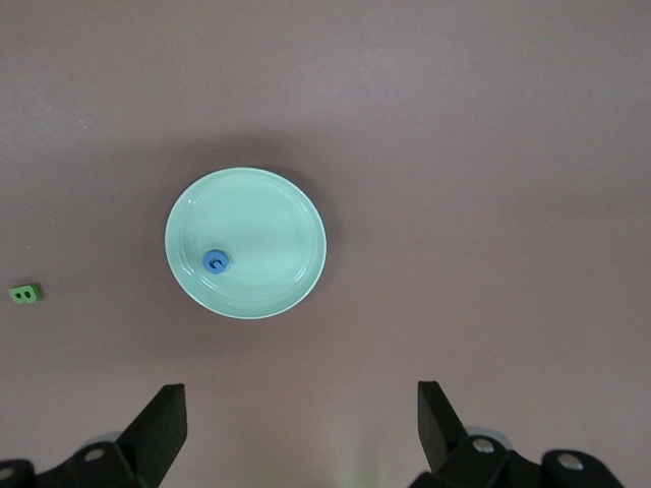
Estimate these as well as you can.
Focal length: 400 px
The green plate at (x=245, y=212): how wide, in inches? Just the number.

7.7

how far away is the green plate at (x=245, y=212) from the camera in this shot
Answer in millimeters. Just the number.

494

